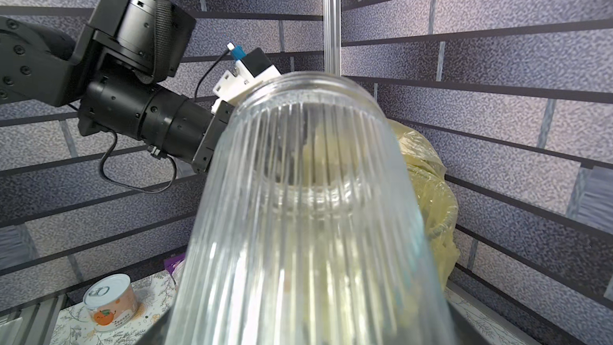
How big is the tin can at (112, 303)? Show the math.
Actual span ≈ 9.2 cm
Edges: (102, 279), (122, 324)
Span in pixels = √((122 - 102)² + (324 - 279)²) = 49 px
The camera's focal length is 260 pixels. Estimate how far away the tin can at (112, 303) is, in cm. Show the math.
Distance = focal length · actual span / span in pixels = 260 · 9.2 / 49 = 48.8 cm
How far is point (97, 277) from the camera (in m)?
0.609
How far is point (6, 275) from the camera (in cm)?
52.4
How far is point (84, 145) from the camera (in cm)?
53.2
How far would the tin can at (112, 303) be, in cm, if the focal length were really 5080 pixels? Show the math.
Distance = focal length · actual span / span in pixels = 5080 · 9.2 / 49 = 953.8 cm
